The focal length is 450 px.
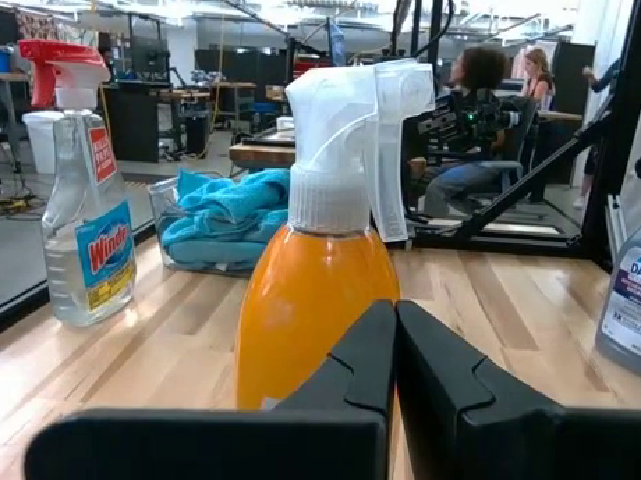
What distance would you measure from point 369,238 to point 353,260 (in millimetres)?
14

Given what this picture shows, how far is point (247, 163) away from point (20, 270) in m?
1.79

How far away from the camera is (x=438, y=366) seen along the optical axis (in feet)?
0.23

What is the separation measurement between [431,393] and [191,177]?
2.059 ft

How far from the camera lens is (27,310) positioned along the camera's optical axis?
1.651 ft

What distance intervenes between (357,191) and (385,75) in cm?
4.8

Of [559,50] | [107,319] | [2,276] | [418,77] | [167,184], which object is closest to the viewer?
[418,77]

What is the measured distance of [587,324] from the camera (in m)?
0.51

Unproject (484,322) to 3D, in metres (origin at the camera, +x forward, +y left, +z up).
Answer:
(0.511, -0.191, -0.096)

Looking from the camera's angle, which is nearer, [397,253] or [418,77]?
[418,77]

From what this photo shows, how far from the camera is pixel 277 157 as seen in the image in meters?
1.81

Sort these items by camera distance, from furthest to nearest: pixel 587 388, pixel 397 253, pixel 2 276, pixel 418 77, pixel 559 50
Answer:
pixel 559 50 → pixel 2 276 → pixel 397 253 → pixel 587 388 → pixel 418 77

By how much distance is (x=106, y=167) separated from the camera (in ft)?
1.55

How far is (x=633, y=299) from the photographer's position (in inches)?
16.22

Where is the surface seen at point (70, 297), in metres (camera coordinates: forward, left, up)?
(0.467, 0.247, -0.057)

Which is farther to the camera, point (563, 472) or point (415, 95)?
point (415, 95)

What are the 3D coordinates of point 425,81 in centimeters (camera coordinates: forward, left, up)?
(13.2, -3.1, 4.7)

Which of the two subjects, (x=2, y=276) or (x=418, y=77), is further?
(x=2, y=276)

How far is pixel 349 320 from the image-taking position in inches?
6.85

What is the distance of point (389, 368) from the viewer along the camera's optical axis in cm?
7.0

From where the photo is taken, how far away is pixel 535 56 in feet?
14.88

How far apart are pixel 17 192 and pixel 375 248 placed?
493.4 centimetres

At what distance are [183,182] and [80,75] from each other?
23.4cm
